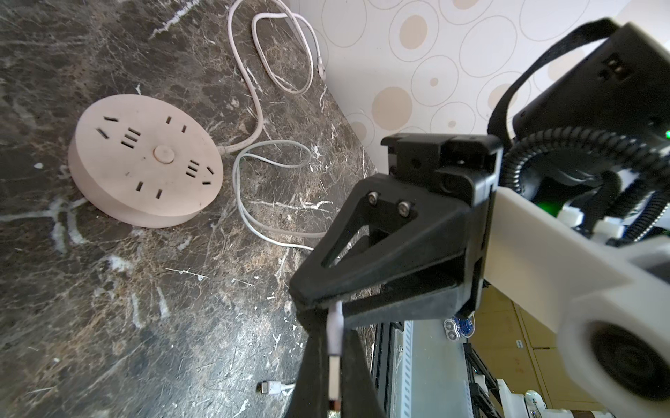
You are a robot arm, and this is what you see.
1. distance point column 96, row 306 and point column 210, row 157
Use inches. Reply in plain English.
From point column 96, row 306 to point column 210, row 157 it is 5 in.
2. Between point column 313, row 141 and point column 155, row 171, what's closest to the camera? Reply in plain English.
When point column 313, row 141 and point column 155, row 171 are compared by distance to the camera, the closer is point column 155, row 171.
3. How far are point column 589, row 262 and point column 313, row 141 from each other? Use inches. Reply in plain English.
From point column 589, row 262 to point column 313, row 141 it is 16 in.
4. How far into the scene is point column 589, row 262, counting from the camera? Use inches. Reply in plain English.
The photo places point column 589, row 262 at a depth of 3 in.
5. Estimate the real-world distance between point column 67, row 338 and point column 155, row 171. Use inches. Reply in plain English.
The segment joining point column 67, row 338 and point column 155, row 171 has a length of 4 in.
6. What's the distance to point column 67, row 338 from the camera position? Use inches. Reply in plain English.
Point column 67, row 338 has a depth from the camera of 6 in.
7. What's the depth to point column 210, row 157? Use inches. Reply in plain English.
The photo places point column 210, row 157 at a depth of 9 in.
